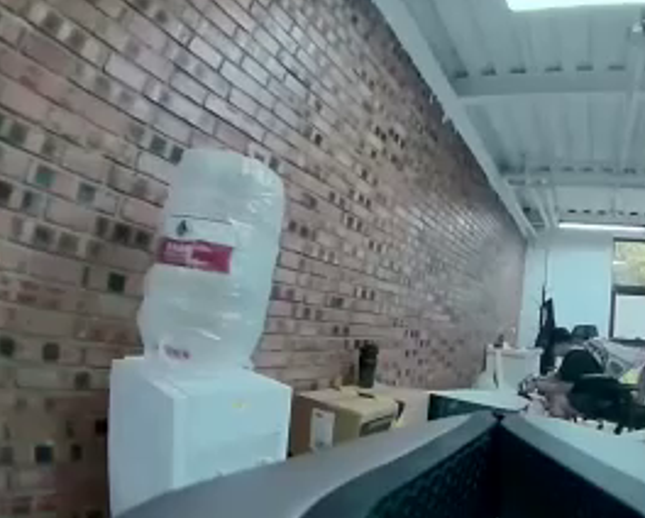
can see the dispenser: yep
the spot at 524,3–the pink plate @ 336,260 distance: no pink plate in this image
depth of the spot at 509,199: 3.7 m
